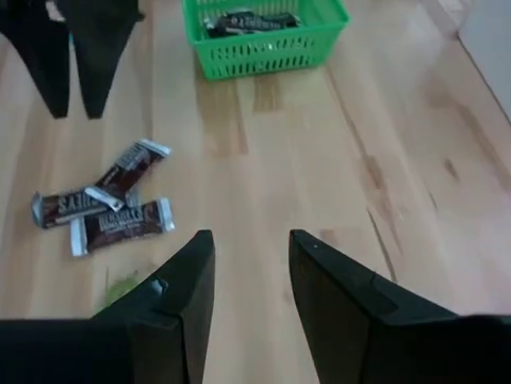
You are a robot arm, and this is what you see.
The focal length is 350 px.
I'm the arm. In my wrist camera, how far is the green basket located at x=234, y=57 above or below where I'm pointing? up 0.057 meters
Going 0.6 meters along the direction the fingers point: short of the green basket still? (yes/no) no
